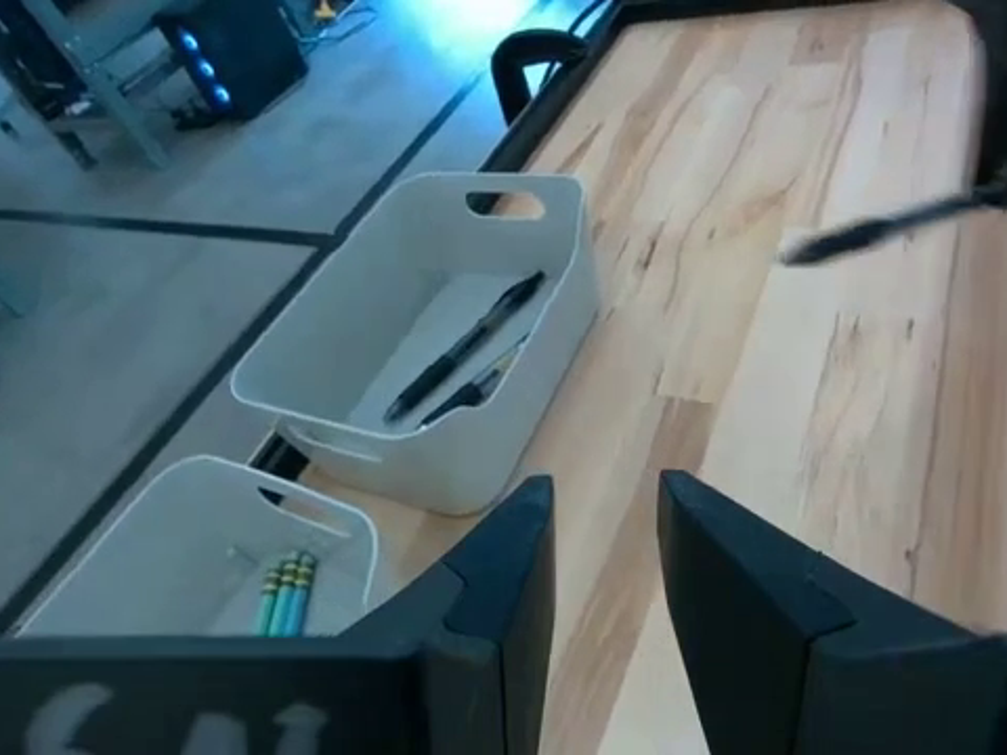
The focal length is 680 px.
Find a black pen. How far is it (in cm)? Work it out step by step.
Pixel: (521, 292)
Opposite edges: (387, 421), (539, 273)
Size in the image = sqrt((539 - 387)**2 + (421 - 273)**2) = 212 px
Actual size ~ 14.1 cm
Distance = focal length * actual size / size in the image = 680 * 14.1 / 212 = 45.2 cm
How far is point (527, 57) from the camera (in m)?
0.652
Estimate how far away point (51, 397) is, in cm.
208.9
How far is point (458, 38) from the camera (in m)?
3.172
